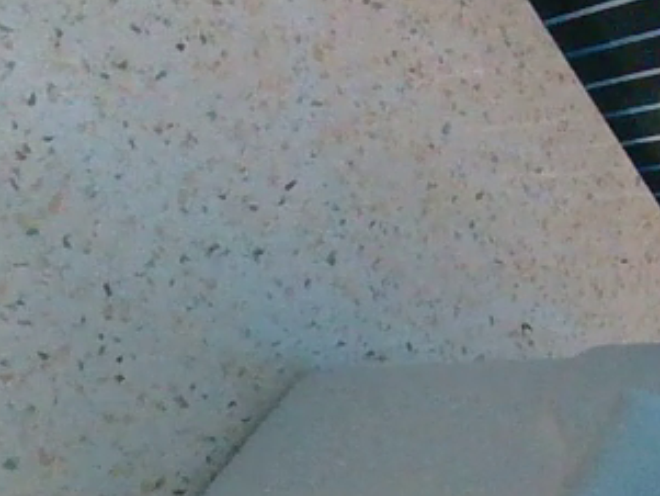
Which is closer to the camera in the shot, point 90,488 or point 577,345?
point 90,488

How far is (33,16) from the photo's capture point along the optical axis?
21.8 centimetres

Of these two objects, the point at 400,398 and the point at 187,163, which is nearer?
the point at 400,398

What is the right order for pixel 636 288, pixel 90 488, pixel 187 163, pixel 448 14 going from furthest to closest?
pixel 636 288 → pixel 448 14 → pixel 187 163 → pixel 90 488

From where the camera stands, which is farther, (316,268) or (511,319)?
(511,319)

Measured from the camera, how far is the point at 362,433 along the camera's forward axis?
0.216m

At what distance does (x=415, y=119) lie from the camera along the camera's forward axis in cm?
29.6

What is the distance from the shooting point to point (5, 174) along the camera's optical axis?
0.212 metres

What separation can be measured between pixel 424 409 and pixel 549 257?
154mm

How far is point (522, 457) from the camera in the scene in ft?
0.543

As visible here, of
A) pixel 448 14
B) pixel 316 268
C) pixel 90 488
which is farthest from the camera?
pixel 448 14

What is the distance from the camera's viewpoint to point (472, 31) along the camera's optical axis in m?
0.317

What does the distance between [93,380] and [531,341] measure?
0.179 meters

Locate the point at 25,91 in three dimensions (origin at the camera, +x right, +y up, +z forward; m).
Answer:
(-0.070, 0.036, 0.216)

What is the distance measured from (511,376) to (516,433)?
2.4 cm

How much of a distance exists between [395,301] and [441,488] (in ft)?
0.383

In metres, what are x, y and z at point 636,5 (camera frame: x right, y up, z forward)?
(0.121, 0.095, 0.334)

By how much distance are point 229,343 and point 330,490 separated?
0.061 meters

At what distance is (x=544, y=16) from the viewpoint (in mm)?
359

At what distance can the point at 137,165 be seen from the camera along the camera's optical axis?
0.232 metres

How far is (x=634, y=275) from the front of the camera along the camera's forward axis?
1.260ft

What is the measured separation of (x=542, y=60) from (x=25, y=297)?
0.222 meters

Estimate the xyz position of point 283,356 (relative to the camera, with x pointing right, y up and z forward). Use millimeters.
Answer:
(-13, -33, 258)
